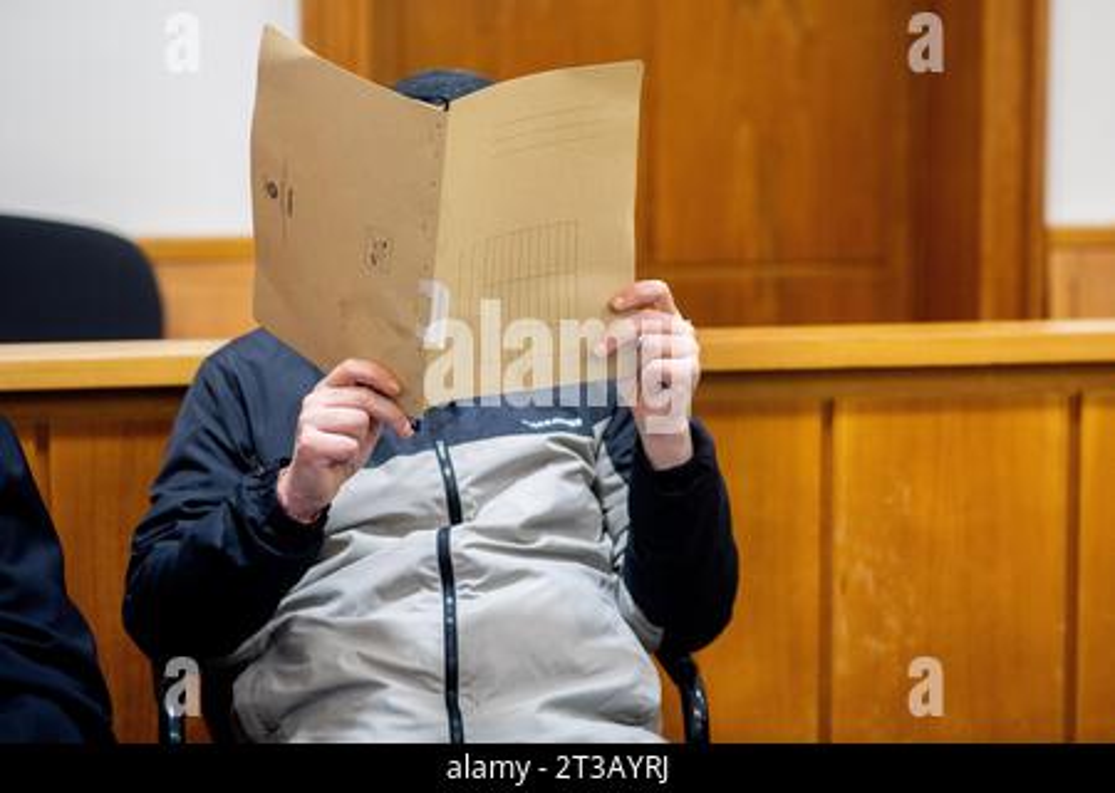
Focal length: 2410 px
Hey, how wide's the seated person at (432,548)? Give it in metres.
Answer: 0.64 metres
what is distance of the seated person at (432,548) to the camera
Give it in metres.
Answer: 2.59 metres
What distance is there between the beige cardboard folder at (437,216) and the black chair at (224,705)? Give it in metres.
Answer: 0.70 metres
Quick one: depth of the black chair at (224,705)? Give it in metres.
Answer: 2.67 metres
